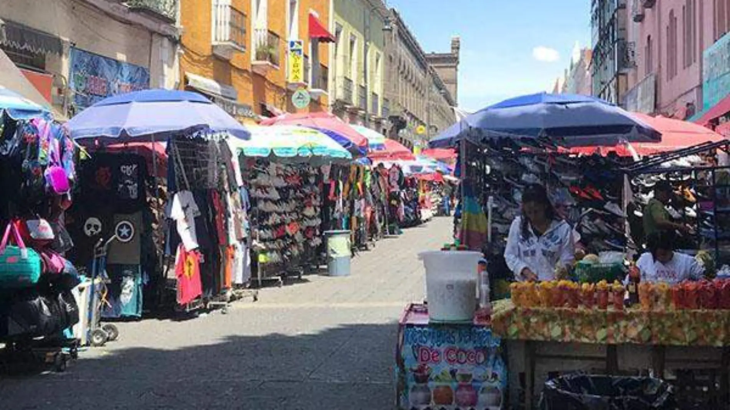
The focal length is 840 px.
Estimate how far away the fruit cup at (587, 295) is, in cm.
553.9
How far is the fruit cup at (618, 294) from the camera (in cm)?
550.0
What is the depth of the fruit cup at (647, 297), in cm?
546.9
